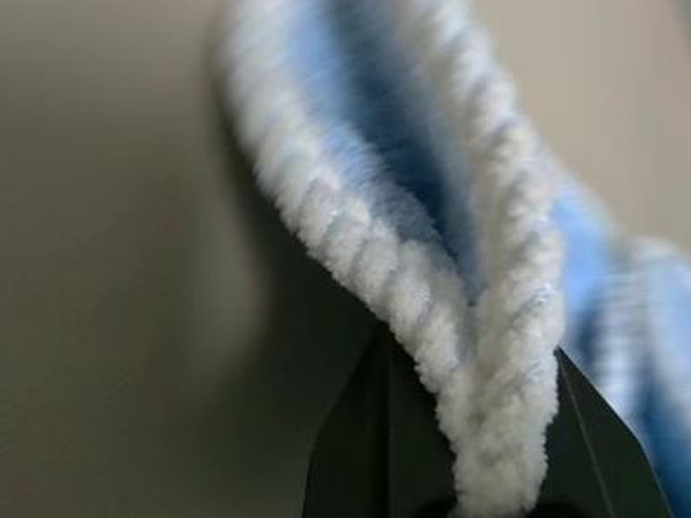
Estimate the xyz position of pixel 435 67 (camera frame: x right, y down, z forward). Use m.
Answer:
(0.012, -0.025, 0.088)

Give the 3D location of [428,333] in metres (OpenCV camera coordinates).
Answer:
(0.008, 0.008, 0.069)

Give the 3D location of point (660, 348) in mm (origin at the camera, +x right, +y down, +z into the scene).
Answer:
(72, 21, 152)

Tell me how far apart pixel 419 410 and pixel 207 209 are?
4.0cm

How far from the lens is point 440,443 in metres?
0.06

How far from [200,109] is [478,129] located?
0.119 ft

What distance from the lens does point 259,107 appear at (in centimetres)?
8.7

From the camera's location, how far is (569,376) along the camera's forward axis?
0.07m

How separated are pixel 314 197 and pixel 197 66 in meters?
0.03

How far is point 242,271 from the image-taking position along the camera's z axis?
9.2 centimetres

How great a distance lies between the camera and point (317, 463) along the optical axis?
6.4 cm

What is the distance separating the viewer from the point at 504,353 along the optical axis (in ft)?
0.22

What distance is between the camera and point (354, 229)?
79 mm

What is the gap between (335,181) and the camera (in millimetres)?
83

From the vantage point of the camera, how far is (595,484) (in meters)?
0.06
